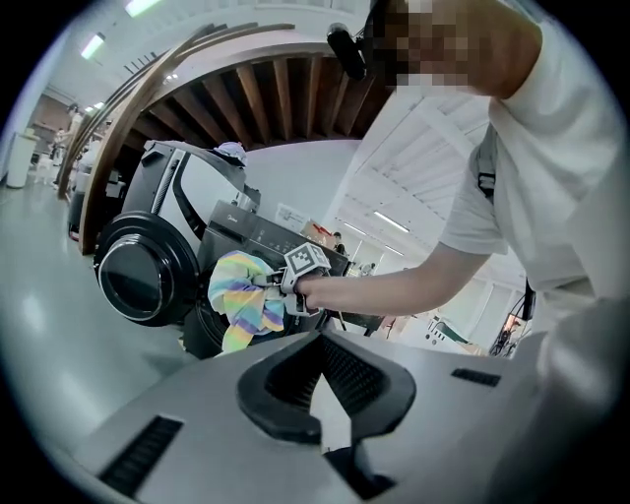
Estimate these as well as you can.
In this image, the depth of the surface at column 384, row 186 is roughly 259 centimetres.
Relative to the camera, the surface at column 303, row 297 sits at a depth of 33 centimetres.
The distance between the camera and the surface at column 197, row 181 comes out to 62 centimetres.
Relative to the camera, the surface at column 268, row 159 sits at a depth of 180 centimetres.
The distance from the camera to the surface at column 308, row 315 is 32 centimetres.
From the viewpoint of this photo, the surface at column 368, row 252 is 583 centimetres away.
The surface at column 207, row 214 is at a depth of 70 centimetres.
